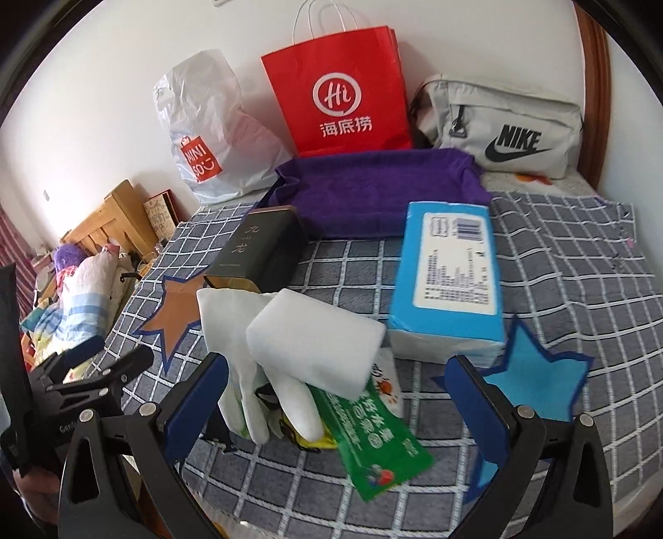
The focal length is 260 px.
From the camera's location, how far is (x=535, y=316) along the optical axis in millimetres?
198

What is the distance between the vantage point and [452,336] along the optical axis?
16.0cm

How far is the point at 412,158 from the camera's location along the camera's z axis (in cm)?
40.4

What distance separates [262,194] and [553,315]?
520 millimetres

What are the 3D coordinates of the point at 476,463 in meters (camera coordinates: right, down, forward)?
(0.107, 0.138, 0.136)

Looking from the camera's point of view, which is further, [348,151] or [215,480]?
[348,151]

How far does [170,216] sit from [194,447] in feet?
2.70

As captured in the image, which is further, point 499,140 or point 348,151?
point 348,151

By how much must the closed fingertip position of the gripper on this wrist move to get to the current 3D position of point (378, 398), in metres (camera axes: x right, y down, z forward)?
(0.028, 0.046, 0.038)

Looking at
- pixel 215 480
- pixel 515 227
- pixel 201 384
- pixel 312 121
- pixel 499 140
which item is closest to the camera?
pixel 201 384

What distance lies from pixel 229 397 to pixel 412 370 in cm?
15.1

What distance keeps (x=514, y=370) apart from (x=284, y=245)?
0.883ft

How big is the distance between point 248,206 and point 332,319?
1.255 ft

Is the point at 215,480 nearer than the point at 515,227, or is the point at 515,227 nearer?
the point at 215,480

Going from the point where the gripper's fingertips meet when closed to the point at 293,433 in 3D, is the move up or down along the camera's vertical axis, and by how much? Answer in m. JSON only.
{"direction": "down", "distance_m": 0.070}

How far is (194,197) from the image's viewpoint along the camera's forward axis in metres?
0.74

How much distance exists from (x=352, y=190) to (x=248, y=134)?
0.23 metres

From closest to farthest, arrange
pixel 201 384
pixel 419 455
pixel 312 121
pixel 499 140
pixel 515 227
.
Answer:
pixel 201 384, pixel 419 455, pixel 515 227, pixel 499 140, pixel 312 121

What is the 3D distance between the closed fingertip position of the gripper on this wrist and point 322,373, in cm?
2.8

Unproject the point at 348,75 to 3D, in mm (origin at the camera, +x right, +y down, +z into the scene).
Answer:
(19, -345, 324)

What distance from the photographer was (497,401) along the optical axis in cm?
6.7

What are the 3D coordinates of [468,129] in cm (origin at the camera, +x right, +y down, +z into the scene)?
(22.6, -26.4, 34.1)

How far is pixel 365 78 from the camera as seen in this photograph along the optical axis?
12.75 inches

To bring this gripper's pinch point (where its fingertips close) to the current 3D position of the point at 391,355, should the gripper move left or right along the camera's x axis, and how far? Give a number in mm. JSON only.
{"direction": "right", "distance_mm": 44}

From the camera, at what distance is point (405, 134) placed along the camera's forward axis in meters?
0.39

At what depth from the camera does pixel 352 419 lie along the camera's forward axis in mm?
156

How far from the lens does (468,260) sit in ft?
0.63
